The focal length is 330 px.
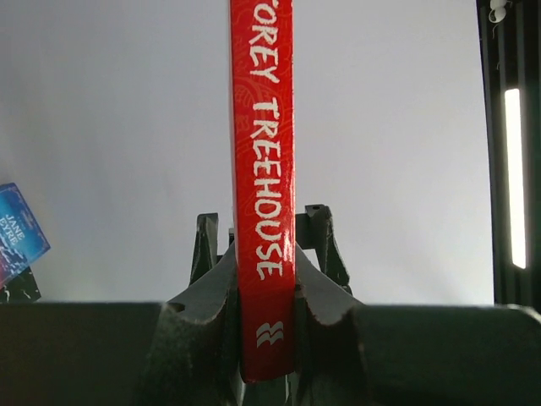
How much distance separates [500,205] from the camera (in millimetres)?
2053

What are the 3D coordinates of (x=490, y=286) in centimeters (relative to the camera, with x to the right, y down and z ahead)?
(48.1, 17.6, 71.7)

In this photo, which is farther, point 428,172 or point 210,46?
point 428,172

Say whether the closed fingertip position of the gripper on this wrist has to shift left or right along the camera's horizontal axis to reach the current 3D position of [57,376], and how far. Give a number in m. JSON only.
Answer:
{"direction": "left", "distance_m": 0.018}

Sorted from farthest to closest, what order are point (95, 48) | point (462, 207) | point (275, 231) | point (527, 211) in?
1. point (527, 211)
2. point (462, 207)
3. point (95, 48)
4. point (275, 231)

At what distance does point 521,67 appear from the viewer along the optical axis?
1.782m

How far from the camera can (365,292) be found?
28.07 inches

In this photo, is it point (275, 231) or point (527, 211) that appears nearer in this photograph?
point (275, 231)

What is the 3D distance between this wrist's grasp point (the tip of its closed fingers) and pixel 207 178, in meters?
0.528

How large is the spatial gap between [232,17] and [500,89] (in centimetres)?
232.4

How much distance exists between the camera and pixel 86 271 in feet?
2.251

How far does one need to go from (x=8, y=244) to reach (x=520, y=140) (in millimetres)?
2347

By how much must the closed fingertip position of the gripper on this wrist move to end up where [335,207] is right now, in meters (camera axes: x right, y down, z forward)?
(0.130, -0.016, 0.521)

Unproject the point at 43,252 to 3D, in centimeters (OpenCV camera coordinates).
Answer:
(-45.5, 9.2, 64.9)

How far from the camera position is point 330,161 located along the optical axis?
25.69 inches

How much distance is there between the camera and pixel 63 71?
0.601 metres

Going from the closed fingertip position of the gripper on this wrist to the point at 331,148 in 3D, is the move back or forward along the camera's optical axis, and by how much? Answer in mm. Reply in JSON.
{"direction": "forward", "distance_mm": 498}

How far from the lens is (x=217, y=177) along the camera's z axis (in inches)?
25.85

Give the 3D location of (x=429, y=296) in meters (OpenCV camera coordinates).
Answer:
(0.347, 0.198, 0.719)

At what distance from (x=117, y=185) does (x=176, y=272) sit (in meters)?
0.214

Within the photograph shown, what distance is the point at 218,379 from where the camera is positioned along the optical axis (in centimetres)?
6.4

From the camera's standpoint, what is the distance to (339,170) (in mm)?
657

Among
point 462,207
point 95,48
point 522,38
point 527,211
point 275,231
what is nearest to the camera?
point 275,231

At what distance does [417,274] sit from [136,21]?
0.748m

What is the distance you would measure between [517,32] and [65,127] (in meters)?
2.196

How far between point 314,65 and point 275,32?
58.8cm

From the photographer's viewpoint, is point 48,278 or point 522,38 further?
point 522,38
